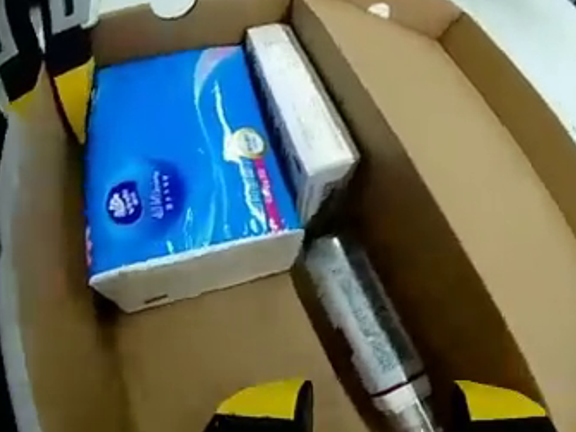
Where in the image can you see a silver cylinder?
(370, 327)

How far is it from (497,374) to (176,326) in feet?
0.496

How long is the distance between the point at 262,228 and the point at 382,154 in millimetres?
59

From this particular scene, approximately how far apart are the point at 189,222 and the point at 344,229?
0.080 meters

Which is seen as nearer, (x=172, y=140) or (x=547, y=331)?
(x=547, y=331)

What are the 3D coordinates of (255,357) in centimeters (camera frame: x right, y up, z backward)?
(-1.9, -7.1, -17.4)

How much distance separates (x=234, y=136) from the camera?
168 millimetres

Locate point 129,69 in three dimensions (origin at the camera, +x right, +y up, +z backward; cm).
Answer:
(-9.6, 8.3, -18.6)

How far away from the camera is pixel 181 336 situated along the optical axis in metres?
0.174

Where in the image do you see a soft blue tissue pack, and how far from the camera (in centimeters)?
(176, 172), 15.3 centimeters

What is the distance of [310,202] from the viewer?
173 mm

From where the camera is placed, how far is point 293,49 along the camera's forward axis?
196 mm

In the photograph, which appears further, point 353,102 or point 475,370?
point 353,102

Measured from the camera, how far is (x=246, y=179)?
0.158m

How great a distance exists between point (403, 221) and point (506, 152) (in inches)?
4.43

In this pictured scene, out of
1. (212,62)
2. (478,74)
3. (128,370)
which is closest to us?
(128,370)

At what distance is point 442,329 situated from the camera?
0.135 meters

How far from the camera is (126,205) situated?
14.4 centimetres

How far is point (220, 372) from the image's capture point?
16.8 cm

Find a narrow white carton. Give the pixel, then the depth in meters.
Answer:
(301, 121), 0.170 meters

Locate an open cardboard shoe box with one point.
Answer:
[64,370]

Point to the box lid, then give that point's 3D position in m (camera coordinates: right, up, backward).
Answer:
(528,216), at (0.127, 0.000, -0.163)
